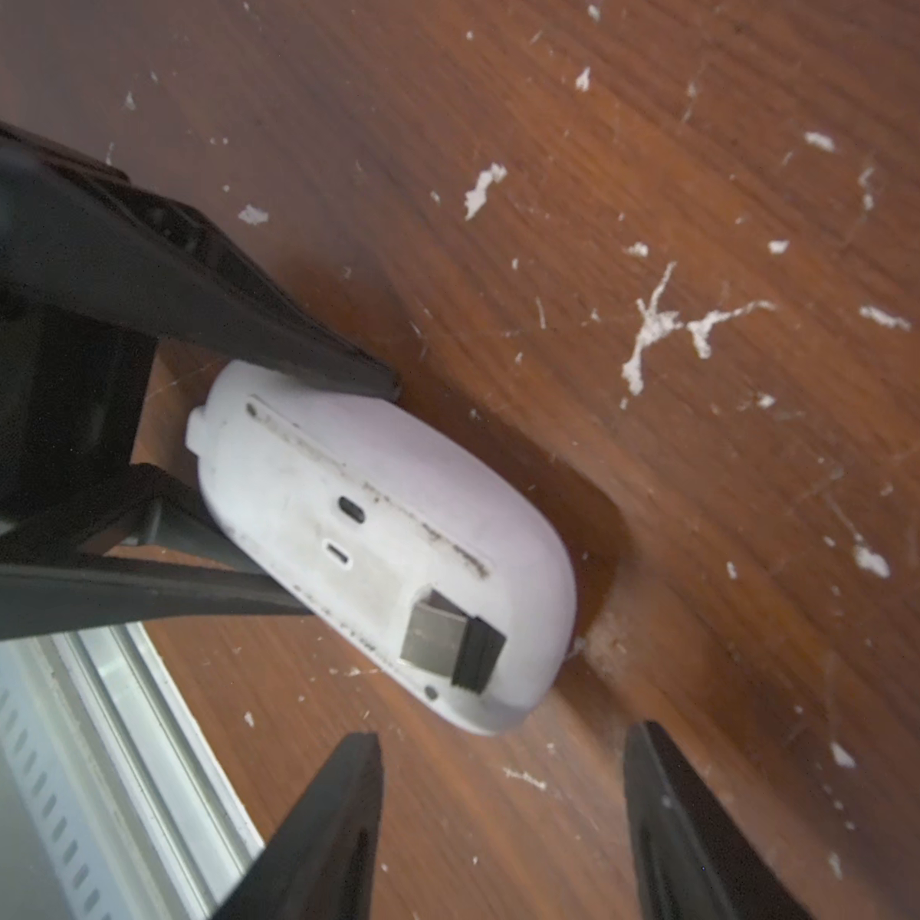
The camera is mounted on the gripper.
Approach-axis distance from fingertips to the wireless mouse receiver @ <448, 638>, please. Answer in centimetres. Digits only.
Answer: 1.8
Move the end effector until it points at the wireless mouse receiver @ <448, 638> — how far in each direction, sideways and vertical in centimetres? Digits only. Positive means left and down.
Answer: [0.8, -1.0]
